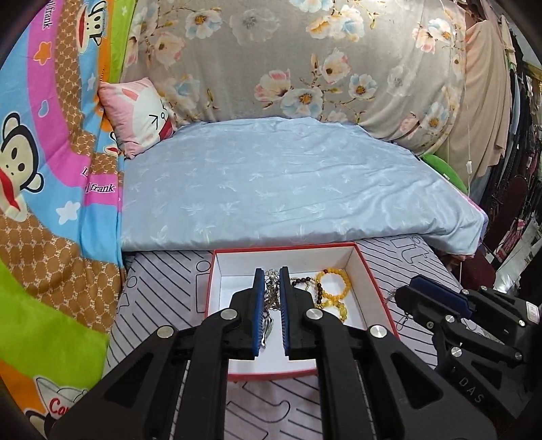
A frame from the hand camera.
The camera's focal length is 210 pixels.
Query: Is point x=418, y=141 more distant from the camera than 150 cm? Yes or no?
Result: No.
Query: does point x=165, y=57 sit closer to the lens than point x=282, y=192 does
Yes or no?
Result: No.
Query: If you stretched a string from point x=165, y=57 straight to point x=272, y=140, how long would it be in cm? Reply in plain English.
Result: Approximately 68.2 cm.
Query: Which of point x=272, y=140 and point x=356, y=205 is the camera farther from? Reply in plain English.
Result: Point x=272, y=140 is farther.
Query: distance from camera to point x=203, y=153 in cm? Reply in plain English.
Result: It's 66.4 cm away.
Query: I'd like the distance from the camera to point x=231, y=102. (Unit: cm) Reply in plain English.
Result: It's 90.3 cm away.
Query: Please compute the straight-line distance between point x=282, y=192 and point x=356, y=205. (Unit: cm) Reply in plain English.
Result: 18.1 cm
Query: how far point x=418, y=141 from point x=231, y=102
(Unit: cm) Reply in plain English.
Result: Estimated: 108.5 cm.
